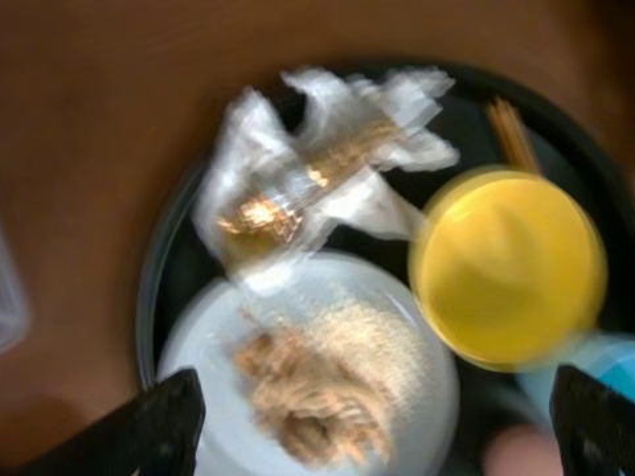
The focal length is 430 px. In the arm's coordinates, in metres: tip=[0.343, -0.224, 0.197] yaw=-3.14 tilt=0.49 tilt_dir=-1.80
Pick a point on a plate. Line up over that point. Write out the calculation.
Plate: at (216, 364)
Spot straight below the gripper: (343, 294)
Error right in the picture: about -0.082 m
Error up in the picture: about -0.044 m
Picture right, in the arm's axes = (cos(yaw), sin(yaw)) = (cos(-3.14), sin(-3.14)) = (-1.000, -0.002)
Picture up, in the arm's axes = (-sin(yaw), cos(yaw)) = (0.002, -1.000)
Move = error right * picture right + error up * picture up = -0.082 * (-1.000, -0.002) + (-0.044) * (0.002, -1.000) = (0.082, 0.044) m
Goal = tip + move = (0.343, -0.224) + (0.082, 0.044) = (0.425, -0.180) m
Length of the move = sqrt(0.082^2 + 0.044^2) = 0.093 m
Lined up to begin with (within 0.02 m)? 0.093 >= 0.02, so no
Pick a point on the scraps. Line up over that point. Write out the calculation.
Scraps: at (308, 396)
Spot straight below the gripper: (343, 294)
Error right in the picture: about -0.023 m
Error up in the picture: about -0.064 m
Picture right, in the arm's axes = (cos(yaw), sin(yaw)) = (cos(-3.14), sin(-3.14)) = (-1.000, -0.002)
Picture up, in the arm's axes = (-sin(yaw), cos(yaw)) = (0.002, -1.000)
Move = error right * picture right + error up * picture up = -0.023 * (-1.000, -0.002) + (-0.064) * (0.002, -1.000) = (0.023, 0.064) m
Goal = tip + move = (0.343, -0.224) + (0.023, 0.064) = (0.366, -0.160) m
Length of the move = sqrt(0.023^2 + 0.064^2) = 0.068 m
Lined up to begin with (within 0.02 m)? 0.068 >= 0.02, so no
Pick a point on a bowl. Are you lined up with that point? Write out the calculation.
Bowl: at (506, 265)
Spot straight below the gripper: (343, 294)
Error right in the picture: about 0.118 m
Error up in the picture: about 0.021 m
Picture right, in the arm's axes = (cos(yaw), sin(yaw)) = (cos(-3.14), sin(-3.14)) = (-1.000, -0.002)
Picture up, in the arm's axes = (-sin(yaw), cos(yaw)) = (0.002, -1.000)
Move = error right * picture right + error up * picture up = 0.118 * (-1.000, -0.002) + 0.021 * (0.002, -1.000) = (-0.118, -0.021) m
Goal = tip + move = (0.343, -0.224) + (-0.118, -0.021) = (0.225, -0.245) m
Length of the move = sqrt((-0.118)^2 + (-0.021)^2) = 0.120 m
Lined up (within 0.02 m)? 0.120 >= 0.02, so no
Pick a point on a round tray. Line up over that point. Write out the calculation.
Round tray: at (152, 286)
Spot straight below the gripper: (343, 294)
Error right in the picture: about -0.120 m
Error up in the picture: about 0.007 m
Picture right, in the arm's axes = (cos(yaw), sin(yaw)) = (cos(-3.14), sin(-3.14)) = (-1.000, -0.002)
Picture up, in the arm's axes = (-sin(yaw), cos(yaw)) = (0.002, -1.000)
Move = error right * picture right + error up * picture up = -0.120 * (-1.000, -0.002) + 0.007 * (0.002, -1.000) = (0.120, -0.007) m
Goal = tip + move = (0.343, -0.224) + (0.120, -0.007) = (0.463, -0.231) m
Length of the move = sqrt(0.120^2 + (-0.007)^2) = 0.120 m
Lined up to begin with (within 0.02 m)? 0.120 >= 0.02, so no
